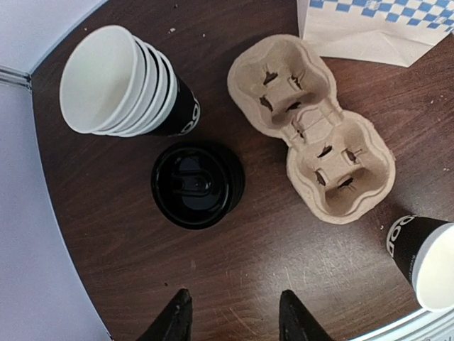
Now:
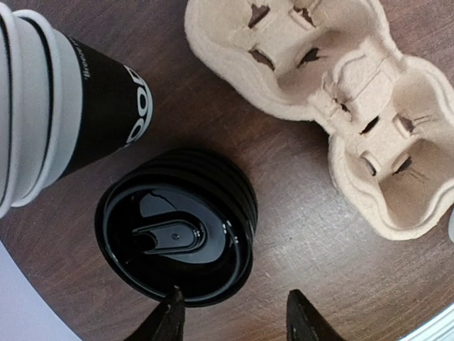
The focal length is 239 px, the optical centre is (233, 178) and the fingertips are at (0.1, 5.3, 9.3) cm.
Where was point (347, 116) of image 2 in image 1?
[302, 140]
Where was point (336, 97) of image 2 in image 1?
[298, 129]
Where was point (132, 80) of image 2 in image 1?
[193, 99]
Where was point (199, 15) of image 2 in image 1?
[235, 73]
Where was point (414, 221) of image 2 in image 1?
[341, 212]
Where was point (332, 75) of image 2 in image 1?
[296, 116]
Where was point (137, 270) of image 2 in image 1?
[166, 200]
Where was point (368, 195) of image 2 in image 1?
[307, 186]
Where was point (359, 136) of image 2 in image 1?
[316, 158]
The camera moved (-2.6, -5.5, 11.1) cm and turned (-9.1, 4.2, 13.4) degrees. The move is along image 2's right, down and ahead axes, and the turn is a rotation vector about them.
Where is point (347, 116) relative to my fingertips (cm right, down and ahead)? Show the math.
In image 1: (302, 140)
Lens distortion: too large to triangulate
Estimated depth: about 12.1 cm
Right of the camera: about 6.4 cm
Down from the camera: about -3.5 cm
Offset = (right, down, depth) - fingertips = (6.4, -3.5, 12.1) - (0.1, 5.3, 9.3) = (6.3, -8.8, 2.8) cm
Between the fingers? no
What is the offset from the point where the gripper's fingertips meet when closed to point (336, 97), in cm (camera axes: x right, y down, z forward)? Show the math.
In image 1: (298, 129)
Lens distortion: too large to triangulate
Estimated depth: about 12.0 cm
Right of the camera: about 5.8 cm
Down from the camera: about -4.5 cm
Offset = (right, down, depth) - fingertips = (5.8, -4.5, 12.0) - (0.1, 5.3, 9.3) = (5.7, -9.8, 2.7) cm
Between the fingers? no
